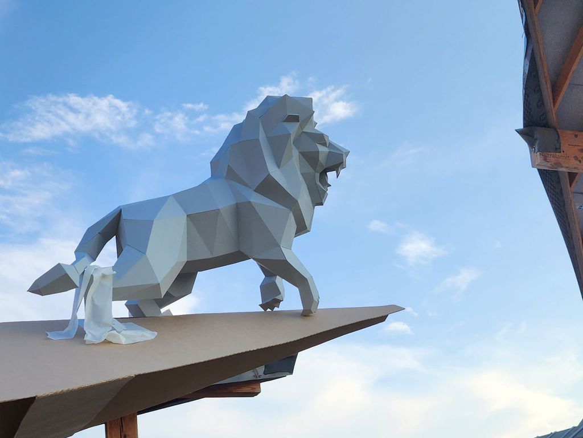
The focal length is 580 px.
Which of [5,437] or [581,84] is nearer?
[5,437]

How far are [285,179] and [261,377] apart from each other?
3256mm

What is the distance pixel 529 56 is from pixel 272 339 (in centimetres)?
429

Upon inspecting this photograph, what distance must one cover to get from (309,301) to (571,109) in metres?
3.95

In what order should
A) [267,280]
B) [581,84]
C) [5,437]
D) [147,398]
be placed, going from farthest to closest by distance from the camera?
[267,280], [581,84], [147,398], [5,437]

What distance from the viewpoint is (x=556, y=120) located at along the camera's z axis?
6.95 meters

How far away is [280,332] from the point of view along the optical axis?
6.49m

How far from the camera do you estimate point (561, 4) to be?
5.97m

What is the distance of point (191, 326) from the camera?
642cm

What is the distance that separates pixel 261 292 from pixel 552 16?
4.89 meters

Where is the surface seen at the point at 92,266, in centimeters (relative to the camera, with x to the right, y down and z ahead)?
(-188, 45, 545)

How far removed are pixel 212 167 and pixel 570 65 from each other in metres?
4.40

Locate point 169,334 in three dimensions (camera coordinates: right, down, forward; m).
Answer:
(-1.26, 1.20, 5.99)

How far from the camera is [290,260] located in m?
6.68

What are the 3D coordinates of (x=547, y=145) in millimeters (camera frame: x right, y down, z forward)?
(3045, -870, 6867)

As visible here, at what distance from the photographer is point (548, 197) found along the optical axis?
8.59 meters

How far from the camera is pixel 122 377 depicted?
184 inches

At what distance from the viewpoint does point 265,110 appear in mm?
7383

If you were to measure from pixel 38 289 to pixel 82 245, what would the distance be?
2.77 feet

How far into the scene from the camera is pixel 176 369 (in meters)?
5.20

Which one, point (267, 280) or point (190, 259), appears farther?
point (267, 280)

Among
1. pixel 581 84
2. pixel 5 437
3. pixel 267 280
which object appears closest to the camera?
pixel 5 437

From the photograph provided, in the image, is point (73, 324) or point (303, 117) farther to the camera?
point (303, 117)
